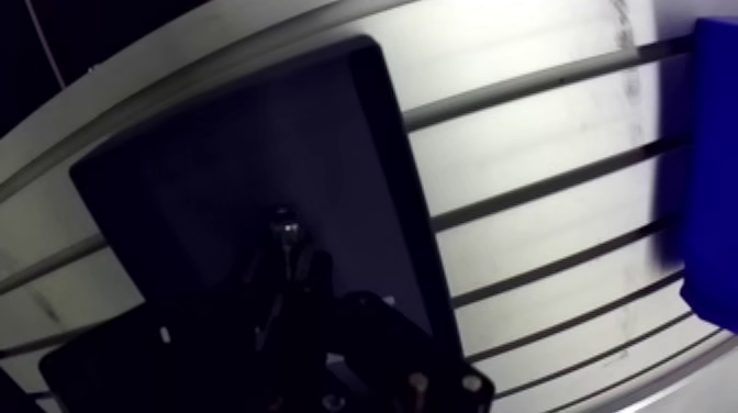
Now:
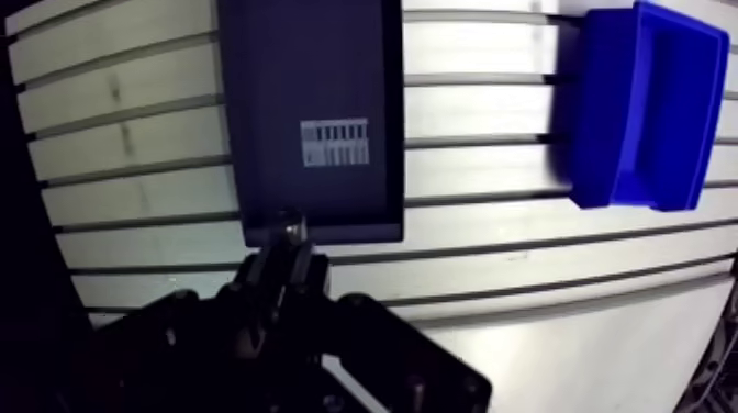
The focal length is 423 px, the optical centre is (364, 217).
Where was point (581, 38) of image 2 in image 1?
[689, 69]
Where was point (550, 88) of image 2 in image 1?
[654, 161]
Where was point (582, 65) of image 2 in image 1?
[695, 113]
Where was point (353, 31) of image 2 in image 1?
[329, 179]
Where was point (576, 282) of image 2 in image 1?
[678, 350]
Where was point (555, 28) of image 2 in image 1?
[654, 66]
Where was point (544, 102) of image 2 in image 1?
[645, 185]
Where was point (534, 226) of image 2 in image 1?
[634, 326]
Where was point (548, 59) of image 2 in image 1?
[649, 120]
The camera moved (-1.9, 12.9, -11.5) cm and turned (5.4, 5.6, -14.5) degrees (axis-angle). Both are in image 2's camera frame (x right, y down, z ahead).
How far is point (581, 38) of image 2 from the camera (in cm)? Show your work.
Same point in image 1: (689, 69)
Lens distortion: too large to triangulate
Estimated depth ≈ 28.8 cm
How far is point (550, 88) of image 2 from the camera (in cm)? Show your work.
Same point in image 1: (654, 161)
Lens distortion: too large to triangulate
Estimated depth ≈ 30.7 cm
